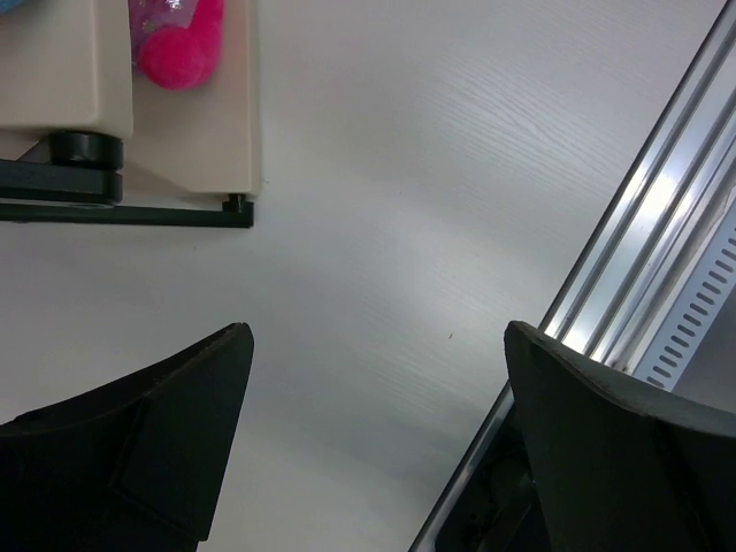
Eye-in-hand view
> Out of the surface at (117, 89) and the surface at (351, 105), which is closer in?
the surface at (117, 89)
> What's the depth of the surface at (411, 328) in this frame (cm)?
40.0 centimeters
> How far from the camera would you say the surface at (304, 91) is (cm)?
38.9 centimeters
